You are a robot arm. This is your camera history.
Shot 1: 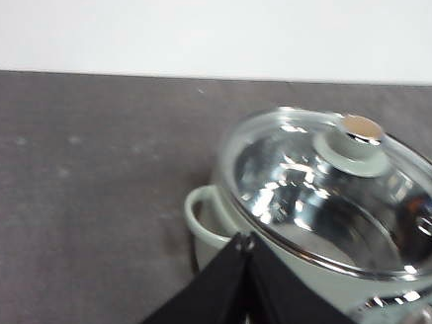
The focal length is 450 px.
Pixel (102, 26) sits 742 millimetres from the camera.
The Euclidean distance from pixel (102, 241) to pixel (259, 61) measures 531 millimetres.
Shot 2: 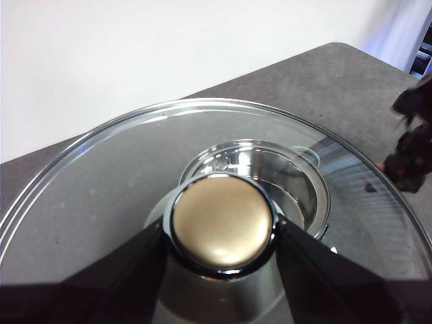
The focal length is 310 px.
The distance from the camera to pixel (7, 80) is 614 millimetres.
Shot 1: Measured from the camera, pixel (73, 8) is 709 millimetres away.
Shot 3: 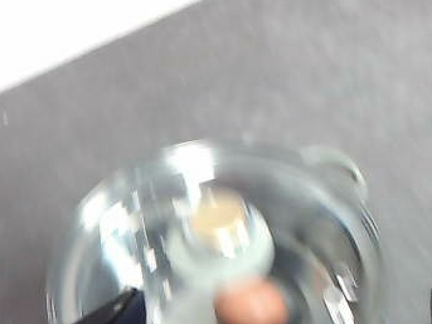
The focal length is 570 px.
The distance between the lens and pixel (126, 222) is 460 millimetres.
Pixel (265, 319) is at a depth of 476 millimetres.
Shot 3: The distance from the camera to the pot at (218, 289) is 368 millimetres.
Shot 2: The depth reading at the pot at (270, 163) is 540 millimetres.
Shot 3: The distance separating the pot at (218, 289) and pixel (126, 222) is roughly 121 millimetres.
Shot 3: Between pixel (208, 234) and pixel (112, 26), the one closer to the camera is pixel (208, 234).
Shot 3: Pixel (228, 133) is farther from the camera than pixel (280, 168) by 219 millimetres.
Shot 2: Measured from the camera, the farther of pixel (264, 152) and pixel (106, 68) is pixel (106, 68).
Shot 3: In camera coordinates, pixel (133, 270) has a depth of 476 millimetres.
